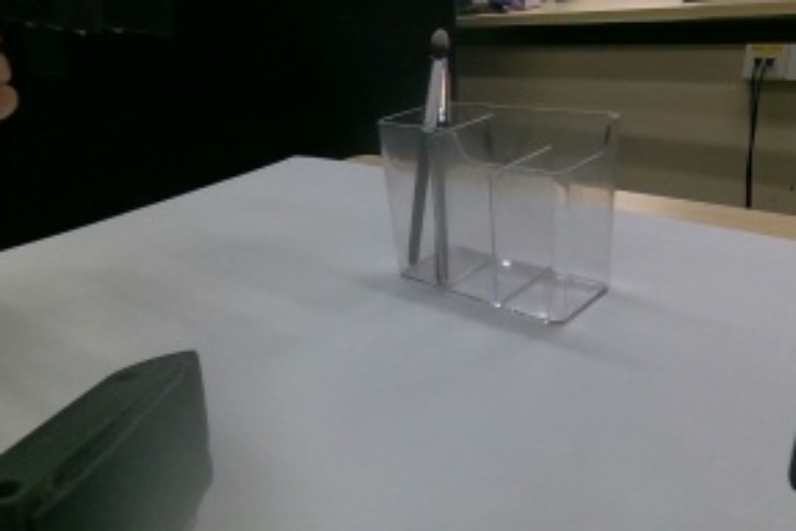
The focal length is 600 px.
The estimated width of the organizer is 13.2 centimeters.
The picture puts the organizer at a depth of 31.3 centimeters.
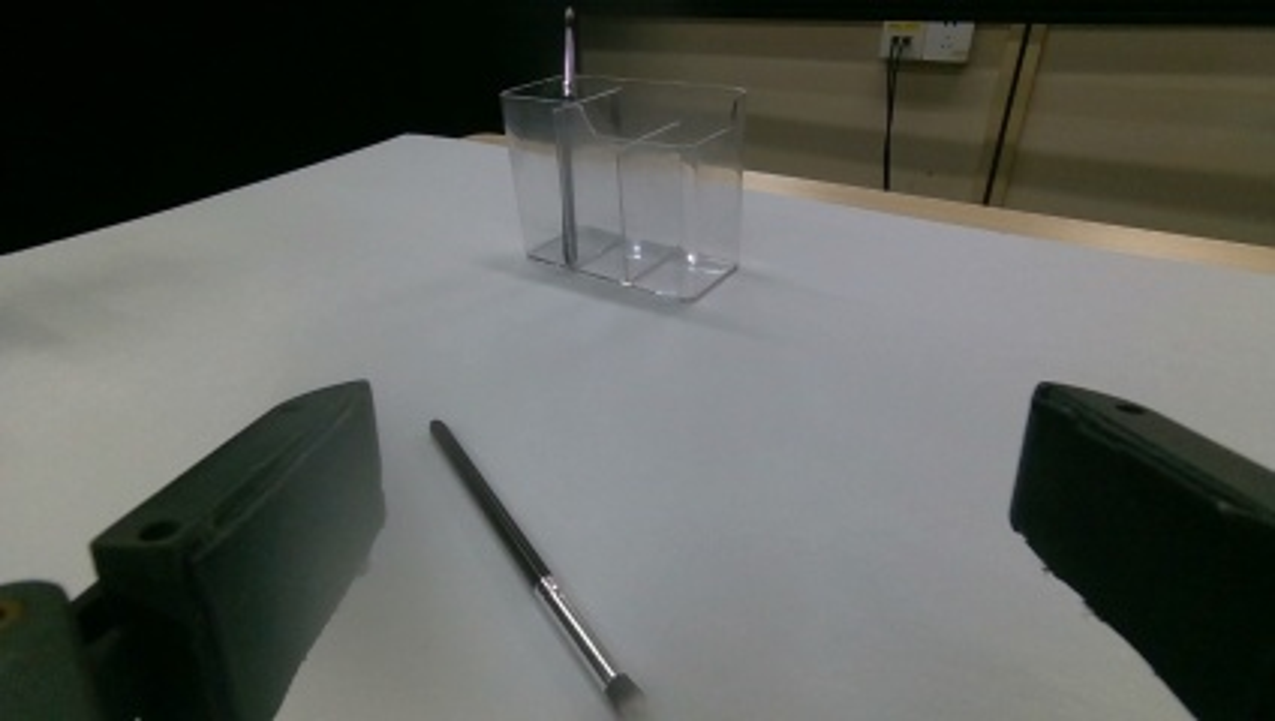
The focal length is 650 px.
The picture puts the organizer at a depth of 33.6 centimeters.
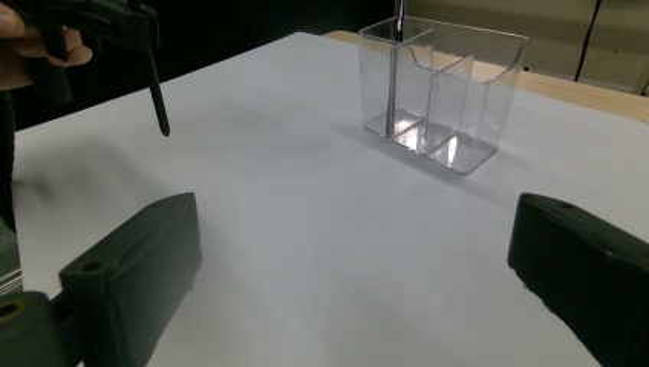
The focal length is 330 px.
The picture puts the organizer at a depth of 25.9 centimeters.
